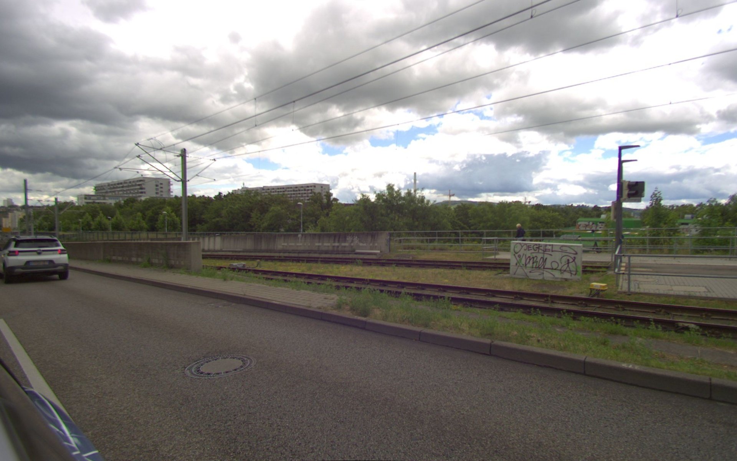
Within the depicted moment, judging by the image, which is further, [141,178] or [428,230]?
[428,230]

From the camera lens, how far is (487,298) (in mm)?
10391

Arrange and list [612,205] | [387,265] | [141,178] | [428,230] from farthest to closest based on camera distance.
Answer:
[428,230]
[141,178]
[387,265]
[612,205]

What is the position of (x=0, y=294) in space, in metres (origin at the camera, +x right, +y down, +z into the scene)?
(-9.87, 1.73, 10.44)

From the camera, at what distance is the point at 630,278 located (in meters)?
11.5

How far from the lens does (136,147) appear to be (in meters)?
24.2

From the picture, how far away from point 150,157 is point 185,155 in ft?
8.26

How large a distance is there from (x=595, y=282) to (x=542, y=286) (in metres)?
1.59

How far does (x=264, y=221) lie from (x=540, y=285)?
2756 inches

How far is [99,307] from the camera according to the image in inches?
326

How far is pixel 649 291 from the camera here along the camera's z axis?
31.0ft

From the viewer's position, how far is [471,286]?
1271 cm

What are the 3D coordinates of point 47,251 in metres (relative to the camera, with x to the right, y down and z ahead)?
(-10.18, 0.72, 12.38)

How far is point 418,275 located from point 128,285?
991 cm

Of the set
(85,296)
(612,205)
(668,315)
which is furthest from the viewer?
(612,205)

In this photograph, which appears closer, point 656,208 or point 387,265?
point 387,265

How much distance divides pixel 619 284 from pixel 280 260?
18108 millimetres

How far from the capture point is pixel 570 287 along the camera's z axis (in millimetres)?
11672

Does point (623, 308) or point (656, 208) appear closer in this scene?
point (623, 308)

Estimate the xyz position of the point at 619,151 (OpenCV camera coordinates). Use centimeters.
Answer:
(835, -245, 1244)

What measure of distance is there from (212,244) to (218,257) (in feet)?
15.5

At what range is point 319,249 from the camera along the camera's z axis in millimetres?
26351

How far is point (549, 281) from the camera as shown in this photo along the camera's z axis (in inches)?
491
